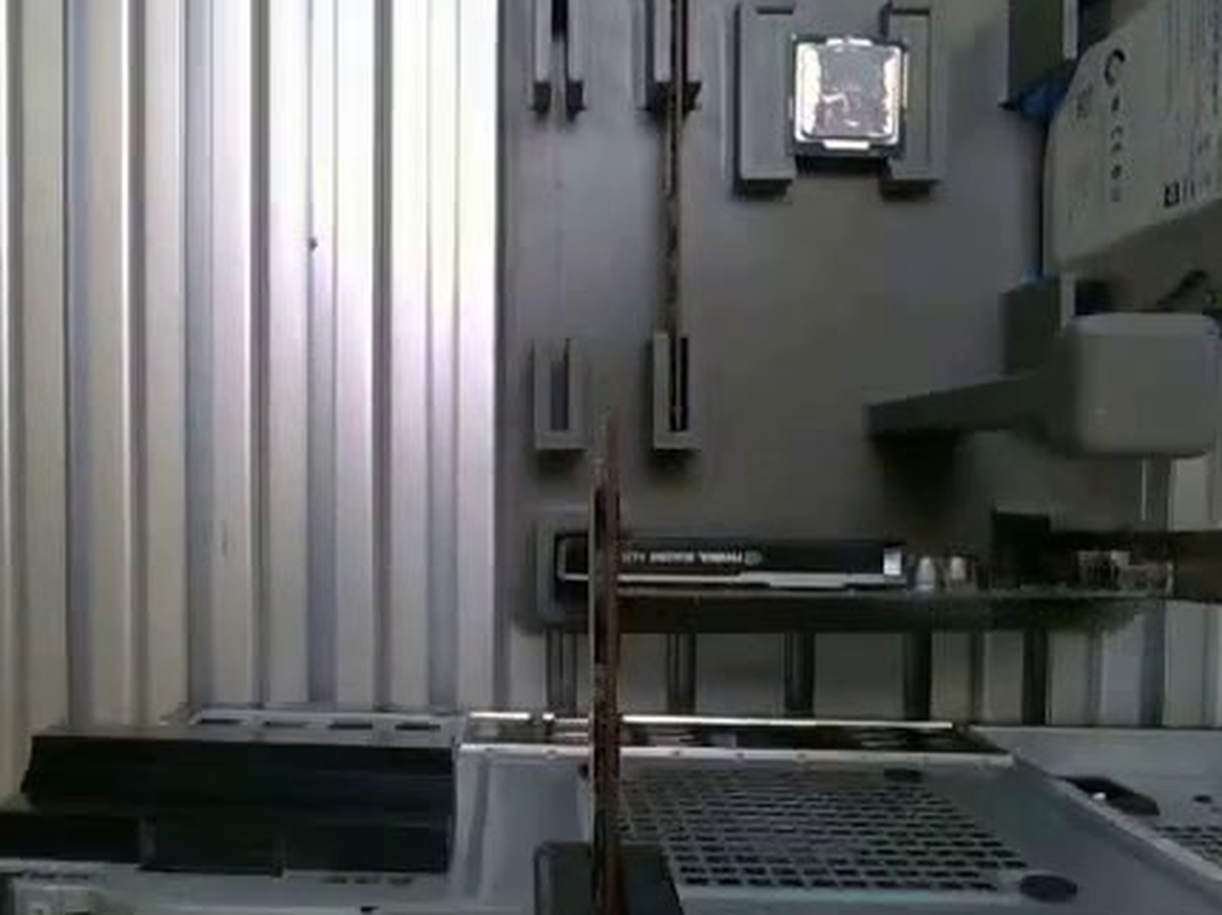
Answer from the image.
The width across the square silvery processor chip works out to 34 millimetres.
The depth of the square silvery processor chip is 343 millimetres.
